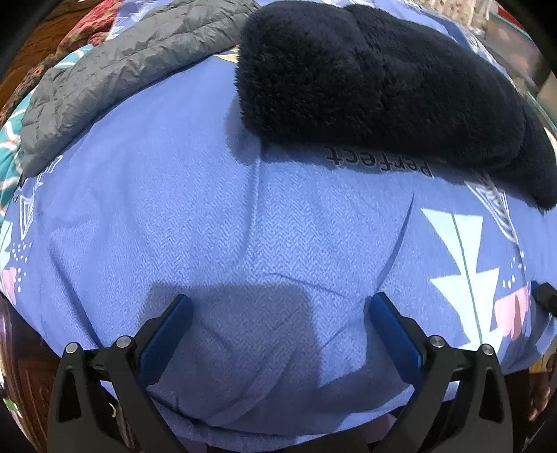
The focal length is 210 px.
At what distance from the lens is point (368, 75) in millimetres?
82

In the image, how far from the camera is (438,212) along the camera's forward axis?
131 millimetres

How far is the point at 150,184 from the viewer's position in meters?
0.14

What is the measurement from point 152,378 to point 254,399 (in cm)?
5.6

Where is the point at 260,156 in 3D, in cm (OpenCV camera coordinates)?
(-1.2, -5.7, 14.3)

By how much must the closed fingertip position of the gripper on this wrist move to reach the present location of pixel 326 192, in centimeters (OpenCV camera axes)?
(3.1, -6.3, 0.3)

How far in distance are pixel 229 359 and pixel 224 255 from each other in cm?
5.7

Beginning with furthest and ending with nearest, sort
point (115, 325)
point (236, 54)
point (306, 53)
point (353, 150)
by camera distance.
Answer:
point (236, 54), point (353, 150), point (115, 325), point (306, 53)

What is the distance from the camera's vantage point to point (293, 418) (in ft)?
0.28

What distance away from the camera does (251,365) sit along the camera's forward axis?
95 millimetres

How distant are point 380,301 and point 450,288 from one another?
6.9 centimetres

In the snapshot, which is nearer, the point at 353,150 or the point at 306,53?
the point at 306,53

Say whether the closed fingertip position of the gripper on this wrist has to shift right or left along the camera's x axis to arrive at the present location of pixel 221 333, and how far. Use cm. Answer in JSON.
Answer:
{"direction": "left", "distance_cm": 2.9}

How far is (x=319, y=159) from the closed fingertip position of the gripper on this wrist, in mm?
96

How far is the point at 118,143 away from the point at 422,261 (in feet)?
0.94

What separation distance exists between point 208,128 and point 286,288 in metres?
0.14

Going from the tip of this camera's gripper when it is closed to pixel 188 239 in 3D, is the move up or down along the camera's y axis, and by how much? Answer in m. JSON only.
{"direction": "up", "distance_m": 0.034}

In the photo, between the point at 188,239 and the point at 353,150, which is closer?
the point at 188,239

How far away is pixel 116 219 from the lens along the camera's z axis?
127 mm

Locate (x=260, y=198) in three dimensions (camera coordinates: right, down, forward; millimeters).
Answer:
(-11, -24, 131)

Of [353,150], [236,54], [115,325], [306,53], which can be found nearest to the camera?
[306,53]

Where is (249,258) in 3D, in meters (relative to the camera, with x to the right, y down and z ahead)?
(-0.016, 0.012, 0.116)

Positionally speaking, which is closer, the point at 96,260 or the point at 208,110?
the point at 96,260

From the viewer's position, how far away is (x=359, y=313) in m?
0.10

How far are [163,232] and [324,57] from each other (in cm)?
13.8

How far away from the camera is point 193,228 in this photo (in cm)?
12.3

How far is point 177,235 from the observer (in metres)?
0.12
